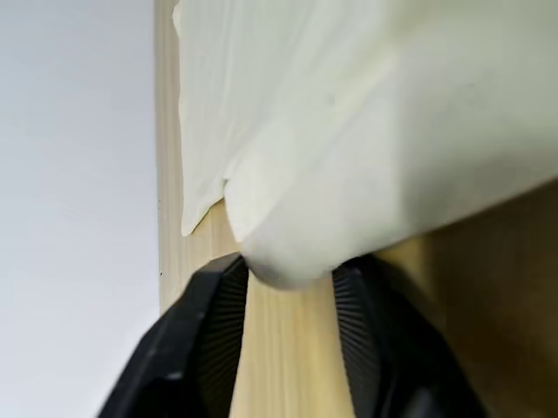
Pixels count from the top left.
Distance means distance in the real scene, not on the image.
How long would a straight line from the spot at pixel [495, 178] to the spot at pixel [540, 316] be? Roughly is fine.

4 cm

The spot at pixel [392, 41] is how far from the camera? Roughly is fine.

9 cm

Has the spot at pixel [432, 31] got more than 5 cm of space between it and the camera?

yes

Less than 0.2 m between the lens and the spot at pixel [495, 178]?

yes

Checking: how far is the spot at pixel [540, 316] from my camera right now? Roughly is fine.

7 cm

